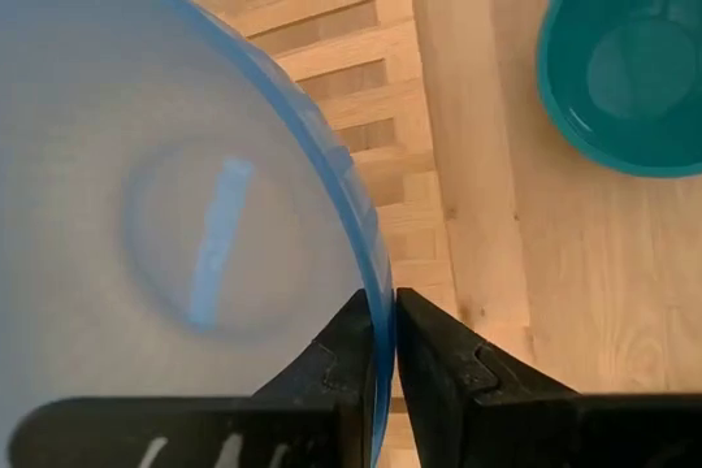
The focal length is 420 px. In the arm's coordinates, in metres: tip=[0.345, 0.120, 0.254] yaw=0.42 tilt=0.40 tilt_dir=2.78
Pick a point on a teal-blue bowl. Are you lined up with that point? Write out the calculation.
Teal-blue bowl: pixel (651, 64)
Spot straight below the gripper: (431, 266)
Gap right in the picture ≈ 0.139 m
Gap up in the picture ≈ 0.130 m
Picture right, in the arm's axes = (cos(yaw), sin(yaw)) = (cos(0.42), sin(0.42)) = (0.913, 0.408)
Picture up, in the arm's axes = (-sin(yaw), cos(yaw)) = (-0.408, 0.913)
Move = gap right × picture right + gap up × picture up = 0.139 × (0.913, 0.408) + 0.130 × (-0.408, 0.913) = (0.074, 0.175) m
New position = tip + move = (0.345, 0.120) + (0.074, 0.175) = (0.419, 0.295) m
Distance to move = √(0.074² + 0.175²) = 0.190 m
Lined up (within 0.02 m)? 0.190 ≥ 0.02, so no
